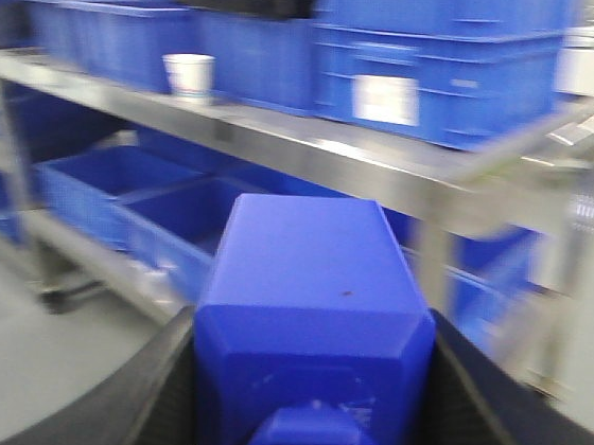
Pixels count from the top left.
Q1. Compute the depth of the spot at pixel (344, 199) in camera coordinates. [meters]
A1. 0.175

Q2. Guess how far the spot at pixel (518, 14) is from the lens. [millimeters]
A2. 780

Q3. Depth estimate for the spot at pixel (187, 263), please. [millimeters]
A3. 1331

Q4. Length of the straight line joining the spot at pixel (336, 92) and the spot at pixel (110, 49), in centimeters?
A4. 59.8

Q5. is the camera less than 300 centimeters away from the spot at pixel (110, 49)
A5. yes

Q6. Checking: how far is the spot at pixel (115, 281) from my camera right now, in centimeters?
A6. 157.6

